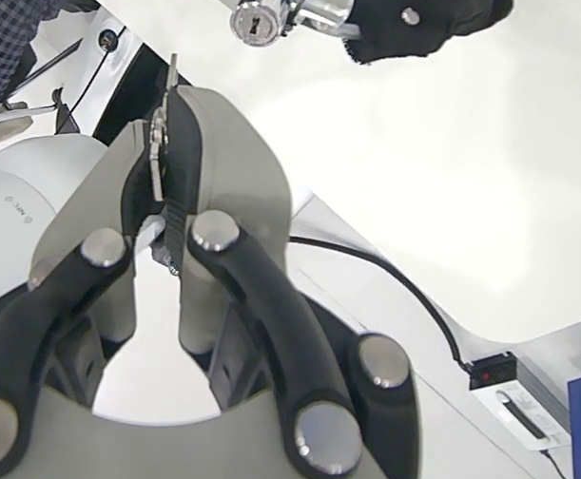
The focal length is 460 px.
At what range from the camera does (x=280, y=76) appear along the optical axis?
48.0 centimetres

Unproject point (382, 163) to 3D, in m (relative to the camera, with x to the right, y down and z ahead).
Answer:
(0.095, -0.079, 0.509)

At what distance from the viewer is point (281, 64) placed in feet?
1.544

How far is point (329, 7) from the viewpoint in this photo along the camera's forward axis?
0.533ft

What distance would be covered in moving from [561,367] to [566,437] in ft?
0.643

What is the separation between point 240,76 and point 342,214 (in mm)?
200

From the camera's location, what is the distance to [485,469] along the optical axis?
1857mm

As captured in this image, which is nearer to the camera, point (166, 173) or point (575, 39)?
point (166, 173)

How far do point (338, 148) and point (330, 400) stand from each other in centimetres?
46.1

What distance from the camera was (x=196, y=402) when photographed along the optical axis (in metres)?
2.418

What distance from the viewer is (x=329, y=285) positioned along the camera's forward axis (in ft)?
5.243

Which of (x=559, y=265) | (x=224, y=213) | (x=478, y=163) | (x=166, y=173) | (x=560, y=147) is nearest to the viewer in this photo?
(x=224, y=213)

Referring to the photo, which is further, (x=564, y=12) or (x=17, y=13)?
(x=17, y=13)

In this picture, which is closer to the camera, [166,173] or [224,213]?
[224,213]

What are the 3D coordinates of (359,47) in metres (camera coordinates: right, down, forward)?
(0.029, -0.076, 0.182)

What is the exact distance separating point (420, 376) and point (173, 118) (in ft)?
5.600

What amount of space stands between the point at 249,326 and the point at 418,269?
520mm

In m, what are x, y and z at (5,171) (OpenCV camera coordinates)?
(-0.317, -0.066, 0.452)

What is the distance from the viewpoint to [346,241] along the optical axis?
143.0 cm

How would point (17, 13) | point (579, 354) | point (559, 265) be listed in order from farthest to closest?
1. point (579, 354)
2. point (17, 13)
3. point (559, 265)

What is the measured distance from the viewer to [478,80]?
426mm

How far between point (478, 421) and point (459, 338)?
0.392 metres

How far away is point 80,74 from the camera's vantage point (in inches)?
34.07
